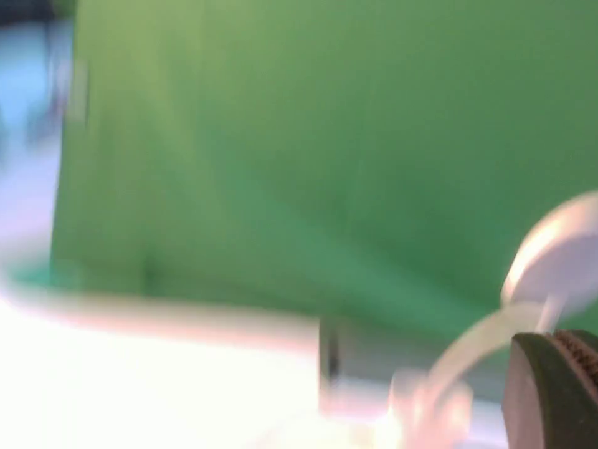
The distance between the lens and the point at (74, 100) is 54.4 cm.
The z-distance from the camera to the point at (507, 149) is 50.6 cm.
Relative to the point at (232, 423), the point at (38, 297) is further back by 10.2 cm.
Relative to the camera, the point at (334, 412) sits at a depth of 51.3 cm.
